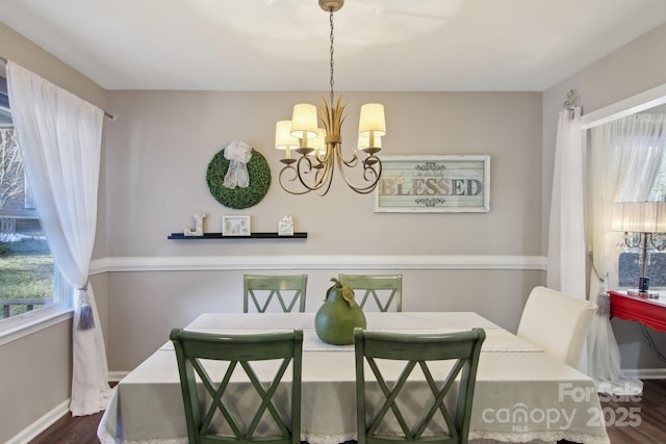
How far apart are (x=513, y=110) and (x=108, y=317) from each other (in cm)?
395

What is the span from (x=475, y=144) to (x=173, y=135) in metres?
2.63

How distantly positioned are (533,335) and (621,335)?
1672mm

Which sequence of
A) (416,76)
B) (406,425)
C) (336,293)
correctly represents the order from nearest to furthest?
(406,425)
(336,293)
(416,76)

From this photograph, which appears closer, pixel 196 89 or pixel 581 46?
pixel 581 46

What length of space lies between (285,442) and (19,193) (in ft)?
7.30

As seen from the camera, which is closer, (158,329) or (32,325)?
(32,325)

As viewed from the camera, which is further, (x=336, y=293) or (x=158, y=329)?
(x=158, y=329)

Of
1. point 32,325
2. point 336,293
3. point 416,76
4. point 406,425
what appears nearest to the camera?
point 406,425

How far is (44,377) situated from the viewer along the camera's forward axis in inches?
92.1

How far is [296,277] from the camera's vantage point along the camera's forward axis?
2.53 meters

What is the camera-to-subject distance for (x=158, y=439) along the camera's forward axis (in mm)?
1360

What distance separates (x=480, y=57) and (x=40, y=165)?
293 centimetres

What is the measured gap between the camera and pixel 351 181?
10.4ft

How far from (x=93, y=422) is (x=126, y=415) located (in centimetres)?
146

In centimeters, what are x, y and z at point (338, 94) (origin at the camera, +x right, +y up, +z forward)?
(5, 112, 317)

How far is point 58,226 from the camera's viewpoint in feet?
7.68

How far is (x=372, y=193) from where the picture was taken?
10.4ft

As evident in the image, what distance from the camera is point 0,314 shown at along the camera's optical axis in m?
2.09

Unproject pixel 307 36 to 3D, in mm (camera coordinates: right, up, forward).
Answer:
(-157, 1139, 2229)

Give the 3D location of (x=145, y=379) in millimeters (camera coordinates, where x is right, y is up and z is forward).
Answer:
(-732, -613, 1413)

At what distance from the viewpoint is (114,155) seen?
311cm

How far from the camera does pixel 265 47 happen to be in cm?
237
